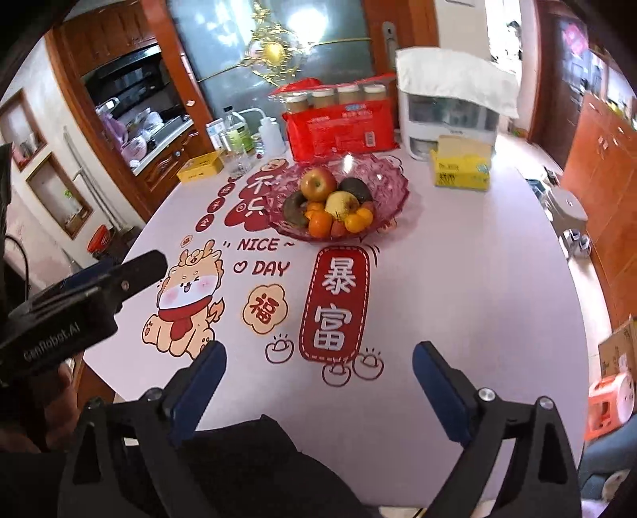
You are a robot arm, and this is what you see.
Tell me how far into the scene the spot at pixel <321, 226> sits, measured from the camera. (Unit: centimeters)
Roughly 39 cm.
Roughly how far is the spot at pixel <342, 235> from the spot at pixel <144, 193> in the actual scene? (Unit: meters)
Roughly 1.48 m.
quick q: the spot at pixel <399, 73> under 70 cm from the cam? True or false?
True.
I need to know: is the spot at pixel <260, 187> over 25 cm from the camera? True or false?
True.
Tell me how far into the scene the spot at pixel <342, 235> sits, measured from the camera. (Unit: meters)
Roughly 0.35 m.
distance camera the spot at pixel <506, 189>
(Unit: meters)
Roughly 0.44 m.
